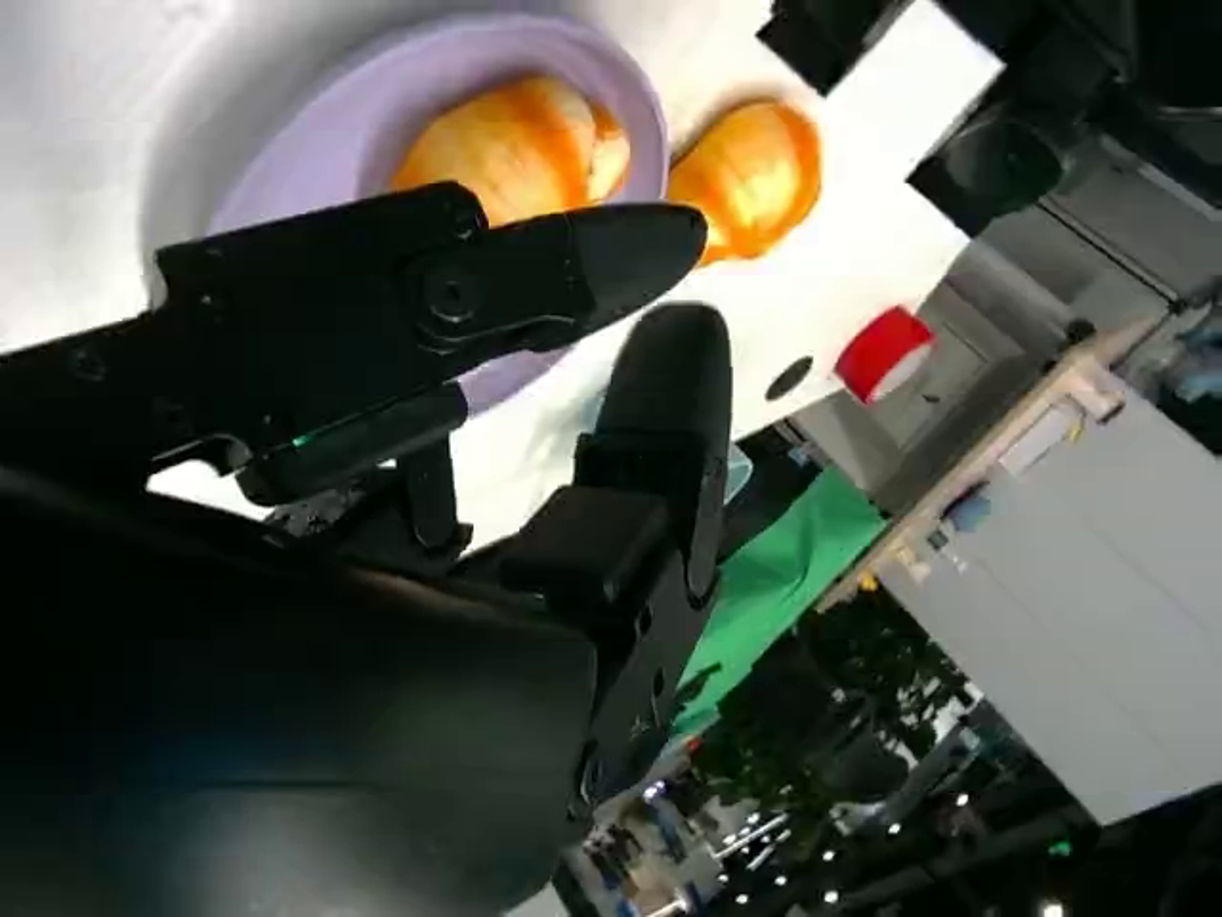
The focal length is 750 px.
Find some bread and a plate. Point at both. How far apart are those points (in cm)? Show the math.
Bread: pixel (749, 176), depth ≈ 35.4 cm
Plate: pixel (308, 140), depth ≈ 22.9 cm
Difference across the image ≈ 16.3 cm
Depth difference = 35.4 - 22.9 = 12.5 cm
Straight-line distance = √(difference across the image² + depth difference²) = √(16.3² + 12.5²) = 20.5 cm
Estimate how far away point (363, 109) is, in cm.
23.4
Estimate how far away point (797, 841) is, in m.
4.583
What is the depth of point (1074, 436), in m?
2.081
